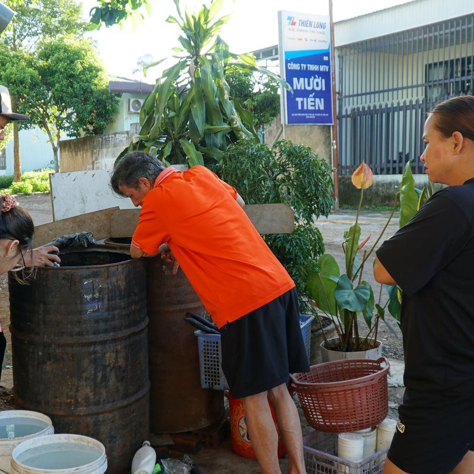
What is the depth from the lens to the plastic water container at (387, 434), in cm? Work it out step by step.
Edge pixels: (386, 417), (382, 450)
Actual span parallel to the image plane ≈ 16.2 cm
Span in the image = √((386 - 382)² + (450 - 417)²) = 33 px
Focal length ≈ 620 px
Depth = focal length · actual span / span in the image = 620 · 16.2 / 33 = 304.4 cm
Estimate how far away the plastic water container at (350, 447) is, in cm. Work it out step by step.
Edge pixels: (351, 432), (351, 462)
Actual span parallel to the image plane ≈ 13.7 cm
Span in the image = 462 - 432 = 30 px
Depth = focal length · actual span / span in the image = 620 · 13.7 / 30 = 283.1 cm
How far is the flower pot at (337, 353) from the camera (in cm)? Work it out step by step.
Edge pixels: (320, 350), (382, 347)
Actual span parallel to the image plane ≈ 39.3 cm
Span in the image = √((382 - 320)² + (350 - 347)²) = 62 px
Depth = focal length · actual span / span in the image = 620 · 39.3 / 62 = 393.0 cm
